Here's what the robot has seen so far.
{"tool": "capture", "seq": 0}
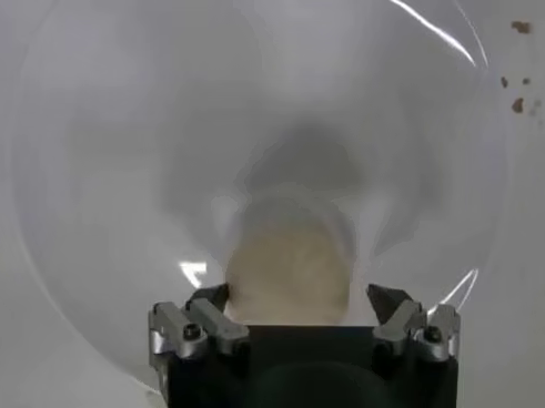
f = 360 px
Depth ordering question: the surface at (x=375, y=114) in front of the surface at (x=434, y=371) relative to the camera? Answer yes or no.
No
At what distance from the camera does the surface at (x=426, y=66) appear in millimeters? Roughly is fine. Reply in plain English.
The scene depth at the surface at (x=426, y=66) is 244 mm.
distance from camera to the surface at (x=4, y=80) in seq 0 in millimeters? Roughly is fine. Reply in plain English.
From the lens, the surface at (x=4, y=80) in seq 0 is about 242 mm away.
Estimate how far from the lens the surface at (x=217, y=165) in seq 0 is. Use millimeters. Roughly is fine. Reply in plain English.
The scene depth at the surface at (x=217, y=165) in seq 0 is 246 mm.
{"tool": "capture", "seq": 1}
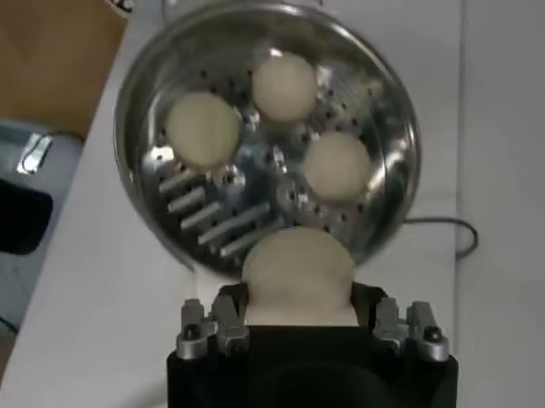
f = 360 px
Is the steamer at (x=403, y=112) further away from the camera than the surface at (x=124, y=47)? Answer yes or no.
No
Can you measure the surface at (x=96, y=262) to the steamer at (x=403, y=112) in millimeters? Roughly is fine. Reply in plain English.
Measured point to point, the surface at (x=96, y=262) and the steamer at (x=403, y=112) are 430 mm apart.
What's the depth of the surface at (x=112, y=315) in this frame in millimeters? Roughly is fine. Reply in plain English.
The photo places the surface at (x=112, y=315) at a depth of 479 mm.
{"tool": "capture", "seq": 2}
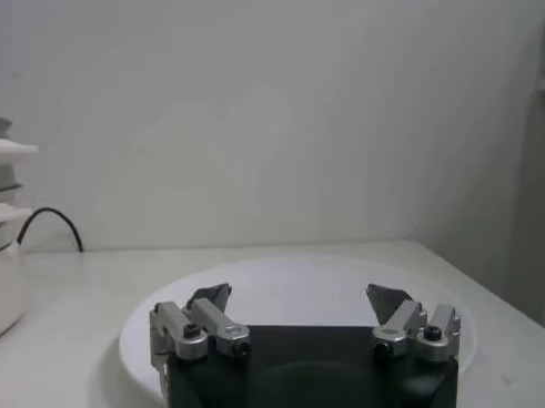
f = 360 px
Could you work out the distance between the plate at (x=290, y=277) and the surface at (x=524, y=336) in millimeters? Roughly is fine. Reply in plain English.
Straight-line distance, the plate at (x=290, y=277) to the surface at (x=524, y=336): 265 mm.
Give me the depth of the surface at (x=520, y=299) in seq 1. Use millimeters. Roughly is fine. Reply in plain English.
In camera coordinates, the surface at (x=520, y=299) in seq 1 has a depth of 539 mm.
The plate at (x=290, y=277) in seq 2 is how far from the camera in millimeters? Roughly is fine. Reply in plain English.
The range from the camera to the plate at (x=290, y=277) in seq 2 is 486 mm.
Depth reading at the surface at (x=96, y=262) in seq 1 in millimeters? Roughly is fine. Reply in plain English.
The camera's distance to the surface at (x=96, y=262) in seq 1 comes out to 495 mm.
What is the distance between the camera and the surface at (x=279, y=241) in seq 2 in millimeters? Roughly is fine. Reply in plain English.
The photo places the surface at (x=279, y=241) in seq 2 at a depth of 686 mm.
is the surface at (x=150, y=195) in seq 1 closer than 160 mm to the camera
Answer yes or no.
No
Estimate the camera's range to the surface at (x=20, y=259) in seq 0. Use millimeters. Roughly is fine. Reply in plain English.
Looking through the camera, the surface at (x=20, y=259) in seq 0 is about 246 mm away.
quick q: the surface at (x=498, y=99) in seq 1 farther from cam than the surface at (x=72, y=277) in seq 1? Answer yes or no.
Yes
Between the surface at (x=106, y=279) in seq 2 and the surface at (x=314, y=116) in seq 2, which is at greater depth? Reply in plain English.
Between the surface at (x=106, y=279) in seq 2 and the surface at (x=314, y=116) in seq 2, the one lying at greater depth is the surface at (x=314, y=116) in seq 2.
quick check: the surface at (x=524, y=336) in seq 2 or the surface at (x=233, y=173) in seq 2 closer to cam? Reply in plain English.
Of the surface at (x=524, y=336) in seq 2 and the surface at (x=233, y=173) in seq 2, the shallower in depth is the surface at (x=524, y=336) in seq 2.
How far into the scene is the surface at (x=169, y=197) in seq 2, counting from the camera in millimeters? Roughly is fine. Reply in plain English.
The photo places the surface at (x=169, y=197) in seq 2 at a depth of 678 mm.
